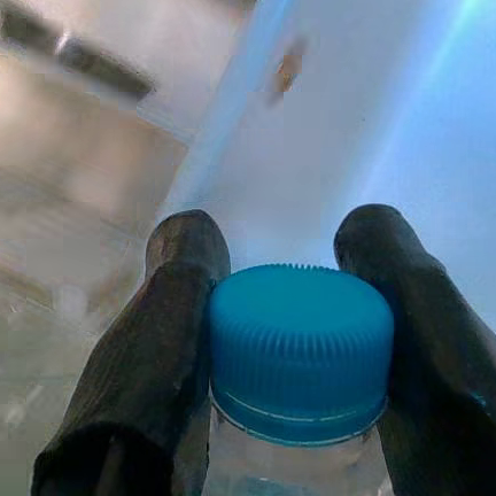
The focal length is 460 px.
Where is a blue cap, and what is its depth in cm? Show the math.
Location: (301, 335)
Endpoints: (212, 355), (390, 355)
Size in the image = 390 - 212 = 178 px
True size ≈ 2.6 cm
Depth = focal length * true size / size in the image = 460 * 2.6 / 178 = 6.7 cm
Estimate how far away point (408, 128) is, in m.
0.156
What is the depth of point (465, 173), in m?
0.150
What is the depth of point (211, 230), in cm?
9.4
